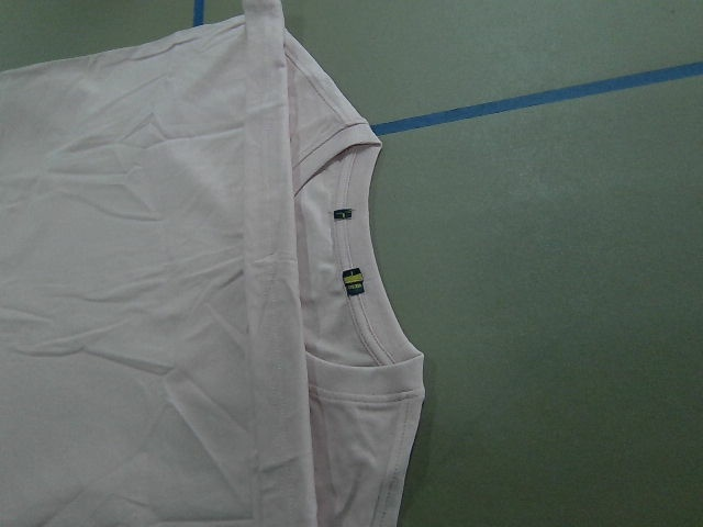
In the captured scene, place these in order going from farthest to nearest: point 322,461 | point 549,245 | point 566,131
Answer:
point 566,131, point 549,245, point 322,461

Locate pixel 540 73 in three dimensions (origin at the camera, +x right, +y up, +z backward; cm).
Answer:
(13.3, 13.4, -35.9)

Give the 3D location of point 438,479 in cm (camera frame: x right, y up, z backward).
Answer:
(4.7, -11.8, -27.5)

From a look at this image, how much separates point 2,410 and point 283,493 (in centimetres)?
21.2

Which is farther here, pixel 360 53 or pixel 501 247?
pixel 360 53

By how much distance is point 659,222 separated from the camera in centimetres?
30.2

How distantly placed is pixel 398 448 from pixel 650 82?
28.8cm

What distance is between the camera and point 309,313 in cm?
32.7

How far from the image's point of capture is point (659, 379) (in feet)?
0.89

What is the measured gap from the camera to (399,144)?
362 mm

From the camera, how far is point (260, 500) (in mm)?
290

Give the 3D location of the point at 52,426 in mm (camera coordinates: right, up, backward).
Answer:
(-199, -109, -335)

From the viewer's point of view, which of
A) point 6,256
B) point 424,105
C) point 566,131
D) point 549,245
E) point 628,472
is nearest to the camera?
point 628,472

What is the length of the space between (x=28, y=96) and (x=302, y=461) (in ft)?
1.39

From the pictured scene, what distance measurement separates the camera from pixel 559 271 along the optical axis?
304mm

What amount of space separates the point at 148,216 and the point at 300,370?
0.17 m

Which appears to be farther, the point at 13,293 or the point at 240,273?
the point at 13,293

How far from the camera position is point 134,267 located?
1.212 feet

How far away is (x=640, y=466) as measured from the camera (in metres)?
0.26

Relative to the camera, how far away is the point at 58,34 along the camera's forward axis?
496mm

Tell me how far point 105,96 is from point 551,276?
15.61 inches

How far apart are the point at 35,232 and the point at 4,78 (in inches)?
7.69

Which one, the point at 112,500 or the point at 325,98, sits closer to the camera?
the point at 112,500
